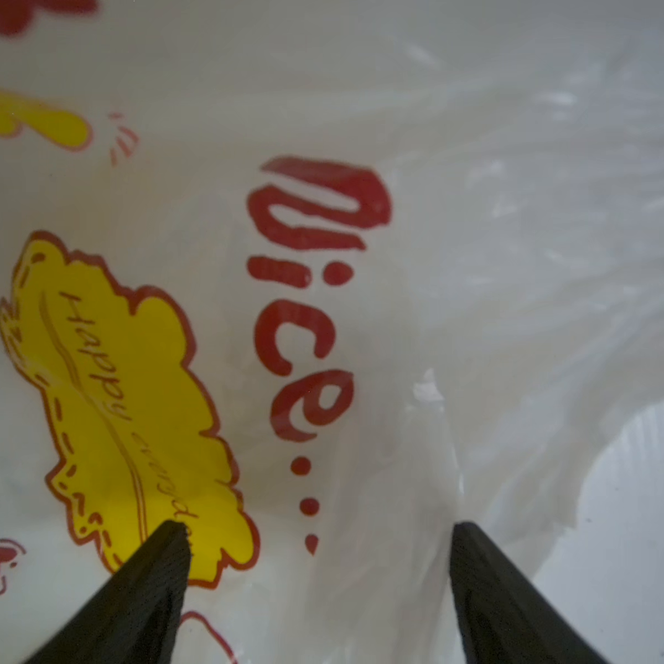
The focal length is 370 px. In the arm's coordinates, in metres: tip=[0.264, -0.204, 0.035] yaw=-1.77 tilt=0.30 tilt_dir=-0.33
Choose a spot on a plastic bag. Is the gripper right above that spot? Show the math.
Plastic bag: pixel (284, 278)
Where the gripper would land: (318, 488)
Error right in the picture ≈ -0.010 m
Error up in the picture ≈ 0.062 m
Picture right, in the arm's axes = (cos(yaw), sin(yaw)) = (cos(-1.77), sin(-1.77)) = (-0.198, -0.980)
Picture up, in the arm's axes = (-sin(yaw), cos(yaw)) = (0.980, -0.198)
Move = error right * picture right + error up * picture up = -0.010 * (-0.198, -0.980) + 0.062 * (0.980, -0.198) = (0.063, -0.002) m
Target = tip + move = (0.264, -0.204) + (0.063, -0.002) = (0.327, -0.206) m
Length of the move = sqrt(0.063^2 + (-0.002)^2) = 0.063 m
Lined up (within 0.02 m)? 0.063 >= 0.02, so no
